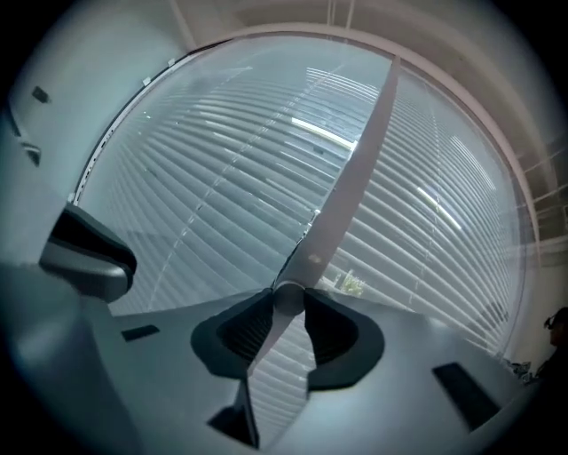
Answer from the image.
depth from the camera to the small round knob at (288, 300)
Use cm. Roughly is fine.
11
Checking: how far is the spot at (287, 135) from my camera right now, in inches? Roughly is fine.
8
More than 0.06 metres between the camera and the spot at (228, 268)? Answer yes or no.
Yes
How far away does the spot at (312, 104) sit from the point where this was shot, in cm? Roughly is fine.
21
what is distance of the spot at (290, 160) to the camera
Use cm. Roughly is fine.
18
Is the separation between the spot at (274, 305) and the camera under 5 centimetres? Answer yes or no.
No
